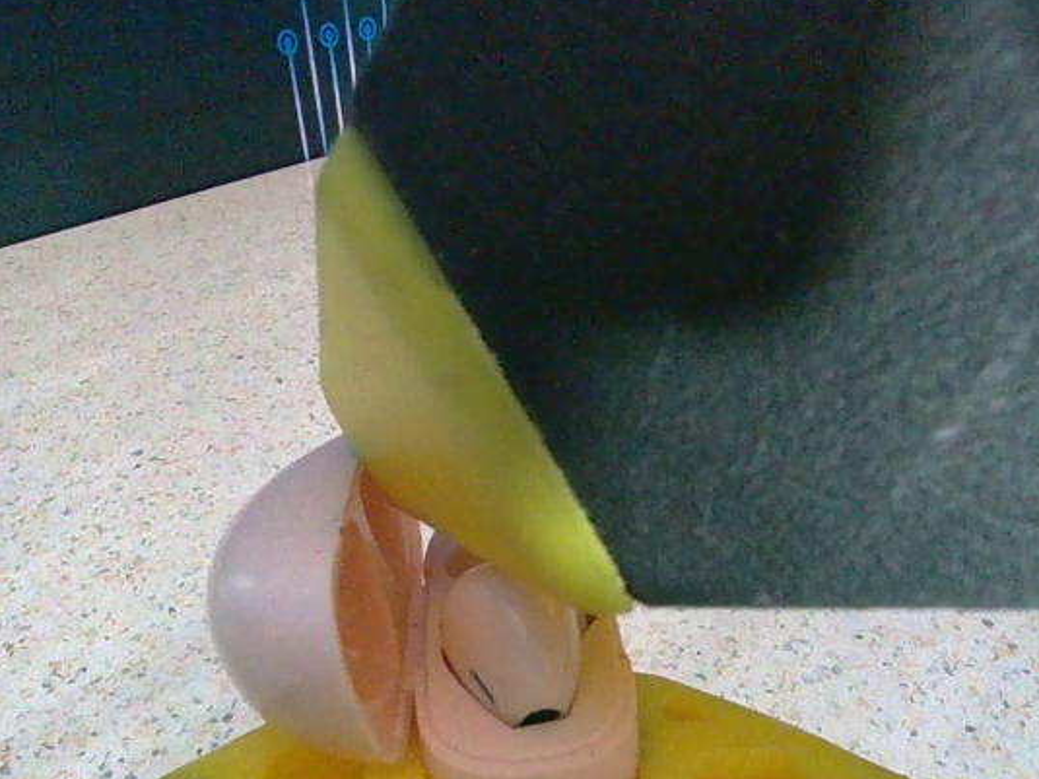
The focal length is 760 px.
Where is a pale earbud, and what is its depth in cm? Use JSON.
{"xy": [511, 642], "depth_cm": 6.4}
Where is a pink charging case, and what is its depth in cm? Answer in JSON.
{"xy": [325, 595], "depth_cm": 5.9}
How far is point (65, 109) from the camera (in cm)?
46.9
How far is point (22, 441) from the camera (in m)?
0.324
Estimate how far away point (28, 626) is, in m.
0.249
